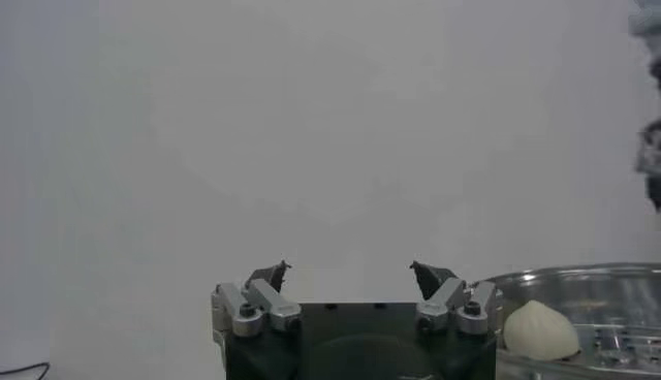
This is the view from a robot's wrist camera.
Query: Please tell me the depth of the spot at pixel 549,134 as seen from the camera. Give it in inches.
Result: 26.3 inches
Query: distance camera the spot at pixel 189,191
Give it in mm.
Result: 605 millimetres
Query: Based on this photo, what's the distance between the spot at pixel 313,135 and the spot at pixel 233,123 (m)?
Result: 0.145 metres
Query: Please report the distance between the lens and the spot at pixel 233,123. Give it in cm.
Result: 61.2 centimetres
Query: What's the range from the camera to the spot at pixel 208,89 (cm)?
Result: 60.7 centimetres
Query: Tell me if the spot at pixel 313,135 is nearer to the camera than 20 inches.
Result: nope
